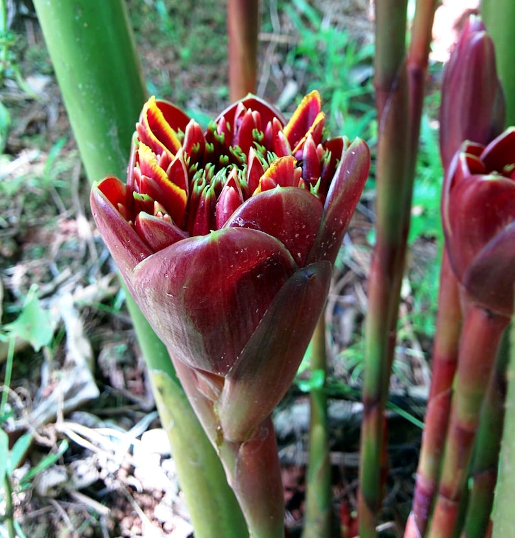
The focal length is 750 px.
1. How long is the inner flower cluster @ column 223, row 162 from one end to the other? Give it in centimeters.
Approximately 8.0 cm.
